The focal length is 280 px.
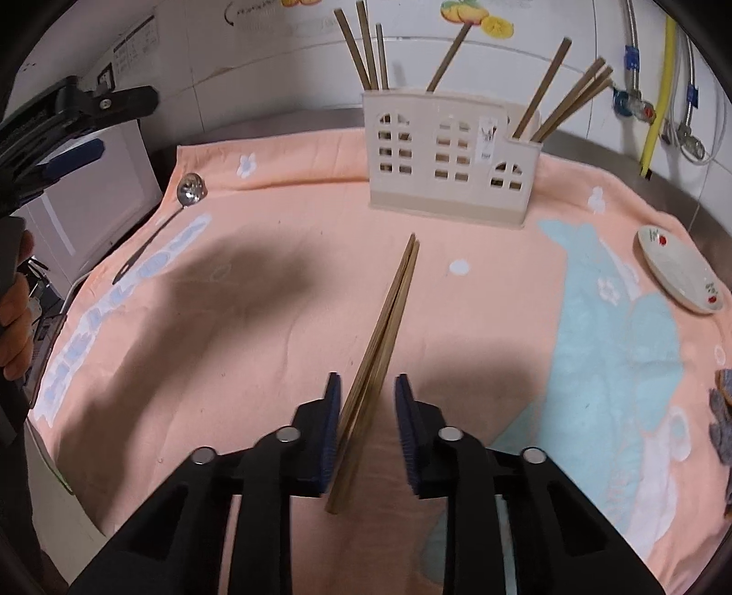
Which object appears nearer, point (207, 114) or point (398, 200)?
point (398, 200)

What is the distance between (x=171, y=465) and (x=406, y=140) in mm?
349

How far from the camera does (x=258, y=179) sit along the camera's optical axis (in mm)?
396

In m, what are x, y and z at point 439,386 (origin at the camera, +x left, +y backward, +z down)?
(-0.046, -0.167, 0.047)

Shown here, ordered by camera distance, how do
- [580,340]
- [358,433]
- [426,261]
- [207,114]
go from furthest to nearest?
[207,114], [426,261], [580,340], [358,433]

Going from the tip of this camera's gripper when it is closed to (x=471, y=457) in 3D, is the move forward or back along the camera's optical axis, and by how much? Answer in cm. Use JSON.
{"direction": "back", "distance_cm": 6.3}

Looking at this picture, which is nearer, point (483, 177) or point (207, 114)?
point (483, 177)

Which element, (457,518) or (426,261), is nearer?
(457,518)

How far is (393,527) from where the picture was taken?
0.371 ft

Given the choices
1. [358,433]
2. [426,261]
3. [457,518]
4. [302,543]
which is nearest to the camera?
[457,518]

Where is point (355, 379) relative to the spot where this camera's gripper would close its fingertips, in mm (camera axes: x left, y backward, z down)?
(7, -45, 6)

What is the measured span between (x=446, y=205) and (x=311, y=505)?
30.4cm

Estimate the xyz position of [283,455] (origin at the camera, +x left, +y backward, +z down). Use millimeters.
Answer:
(23, -68, 40)

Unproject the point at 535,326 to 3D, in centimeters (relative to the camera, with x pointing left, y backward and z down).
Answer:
(-13.5, -19.3, 1.2)

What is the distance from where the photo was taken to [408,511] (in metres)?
0.118

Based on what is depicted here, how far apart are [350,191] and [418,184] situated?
11.2cm

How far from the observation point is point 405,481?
130 mm

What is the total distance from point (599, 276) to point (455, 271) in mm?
176

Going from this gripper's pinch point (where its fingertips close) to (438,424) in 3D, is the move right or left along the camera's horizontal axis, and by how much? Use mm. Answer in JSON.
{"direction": "right", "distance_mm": 23}

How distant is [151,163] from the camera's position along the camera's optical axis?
0.415 m

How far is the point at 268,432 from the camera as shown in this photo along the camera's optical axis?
0.500 ft

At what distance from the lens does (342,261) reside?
0.843 feet

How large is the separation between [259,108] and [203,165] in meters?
0.146

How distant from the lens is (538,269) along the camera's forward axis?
0.780 feet

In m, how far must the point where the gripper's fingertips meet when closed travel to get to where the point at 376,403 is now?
0.039

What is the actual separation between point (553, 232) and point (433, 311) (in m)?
0.220

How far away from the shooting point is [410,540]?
0.107 metres
